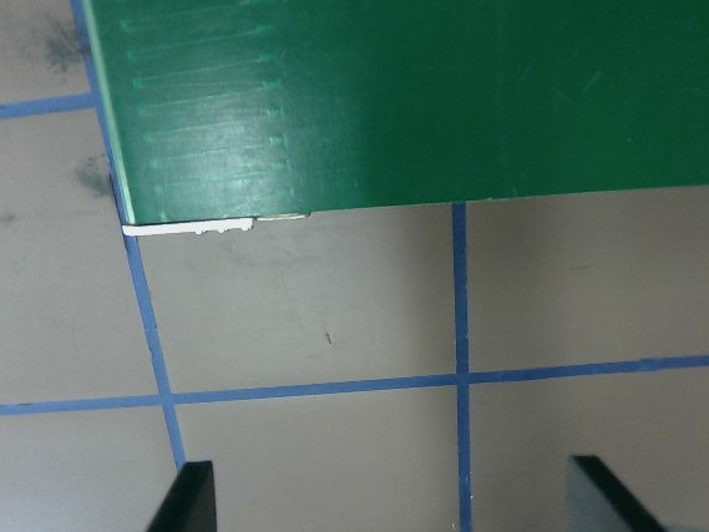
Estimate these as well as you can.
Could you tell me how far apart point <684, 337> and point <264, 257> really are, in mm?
327 millimeters
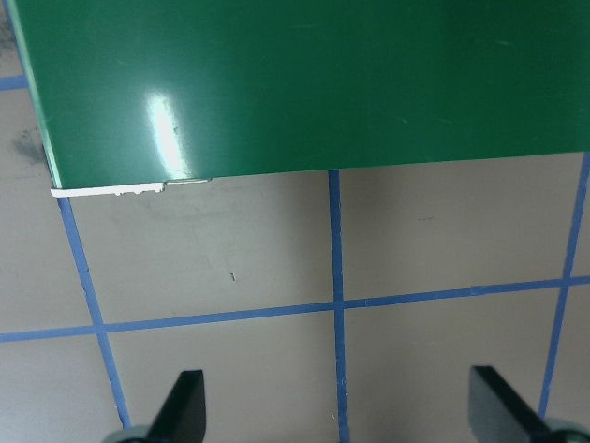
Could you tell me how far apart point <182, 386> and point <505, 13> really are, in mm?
302 millimeters
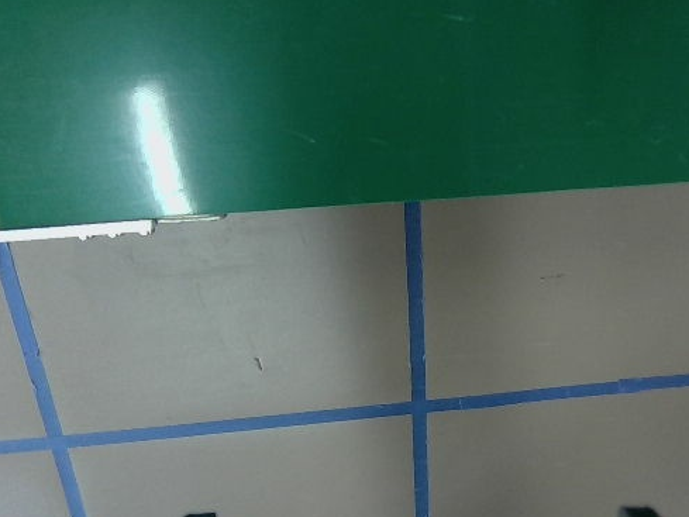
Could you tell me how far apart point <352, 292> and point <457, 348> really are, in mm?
80 millimeters
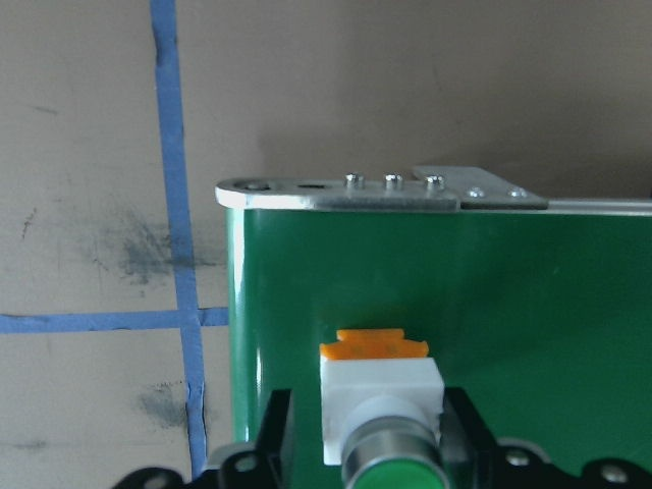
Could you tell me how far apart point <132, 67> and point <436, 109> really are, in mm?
136 millimeters
